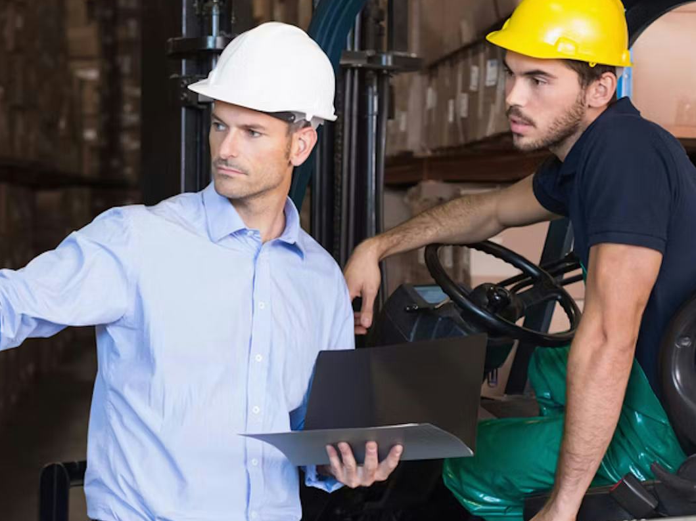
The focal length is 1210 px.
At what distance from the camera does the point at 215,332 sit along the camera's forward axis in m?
1.98

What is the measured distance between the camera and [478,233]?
2.94 metres

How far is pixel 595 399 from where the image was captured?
2054 mm

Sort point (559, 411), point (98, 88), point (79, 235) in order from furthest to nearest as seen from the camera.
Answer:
1. point (98, 88)
2. point (559, 411)
3. point (79, 235)

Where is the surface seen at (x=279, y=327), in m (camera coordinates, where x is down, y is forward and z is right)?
(0.11, 2.06, -0.12)

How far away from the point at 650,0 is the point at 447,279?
79 centimetres

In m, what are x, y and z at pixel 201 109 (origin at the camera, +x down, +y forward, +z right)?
(-0.38, 3.04, -0.37)

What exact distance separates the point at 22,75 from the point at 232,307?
6194mm

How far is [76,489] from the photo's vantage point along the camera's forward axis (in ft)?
22.4

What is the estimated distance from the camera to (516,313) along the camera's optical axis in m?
2.80

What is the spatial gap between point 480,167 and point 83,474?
2.73 meters

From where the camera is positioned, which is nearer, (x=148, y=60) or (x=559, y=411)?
(x=559, y=411)

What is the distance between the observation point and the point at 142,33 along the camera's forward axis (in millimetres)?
3513

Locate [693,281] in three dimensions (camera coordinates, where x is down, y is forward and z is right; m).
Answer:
(0.04, 2.18, 0.60)

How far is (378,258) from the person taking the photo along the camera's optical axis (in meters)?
2.76

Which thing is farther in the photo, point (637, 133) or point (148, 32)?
point (148, 32)

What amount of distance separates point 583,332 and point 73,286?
842 millimetres

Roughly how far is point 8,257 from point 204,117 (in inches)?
216

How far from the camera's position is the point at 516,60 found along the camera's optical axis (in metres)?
2.28

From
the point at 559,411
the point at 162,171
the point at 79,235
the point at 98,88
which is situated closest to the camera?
the point at 79,235

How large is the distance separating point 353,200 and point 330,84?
120 centimetres

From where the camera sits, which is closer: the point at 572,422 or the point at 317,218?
the point at 572,422

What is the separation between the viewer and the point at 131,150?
454 inches
